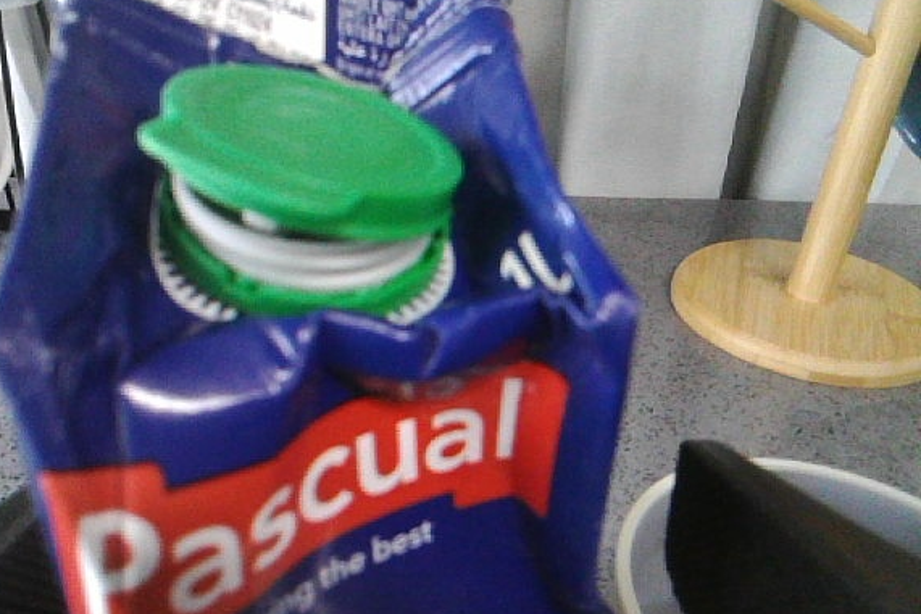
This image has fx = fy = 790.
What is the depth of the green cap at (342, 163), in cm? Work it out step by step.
True size ≈ 3.0 cm
Endpoints: (162, 109), (451, 196)
Size in the image = √((451 - 162)² + (196 - 109)²) = 302 px
Depth = focal length · true size / size in the image = 790 · 3.0 / 302 = 7.8 cm
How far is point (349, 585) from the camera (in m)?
0.079
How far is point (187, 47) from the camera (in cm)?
9.4
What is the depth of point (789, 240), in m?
0.466
